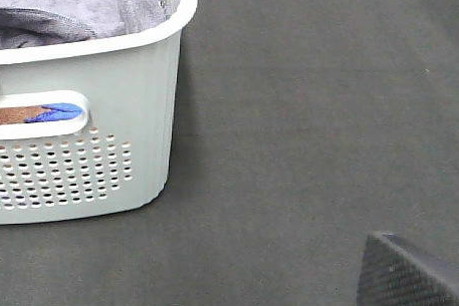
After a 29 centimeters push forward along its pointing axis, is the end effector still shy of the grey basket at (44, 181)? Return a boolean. false
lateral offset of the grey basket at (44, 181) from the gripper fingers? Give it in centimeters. I'd say 8.2 centimeters to the left.
